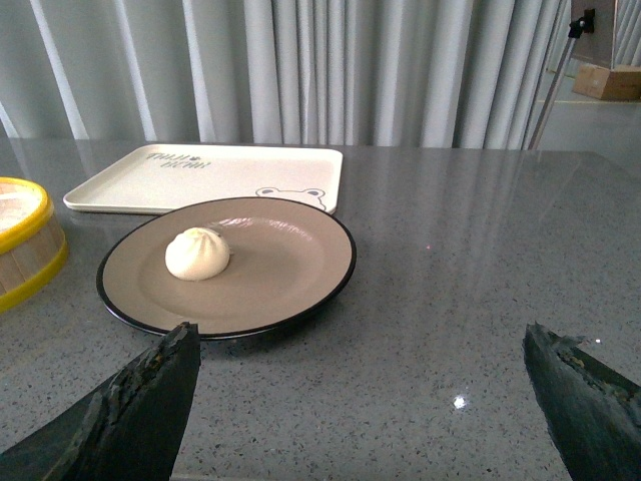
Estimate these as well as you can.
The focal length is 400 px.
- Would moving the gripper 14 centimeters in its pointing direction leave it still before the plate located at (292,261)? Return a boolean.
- true
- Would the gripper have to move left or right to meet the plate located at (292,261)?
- left
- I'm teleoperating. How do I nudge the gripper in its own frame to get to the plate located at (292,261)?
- left by 3.6 centimeters, down by 13.9 centimeters, forward by 25.5 centimeters
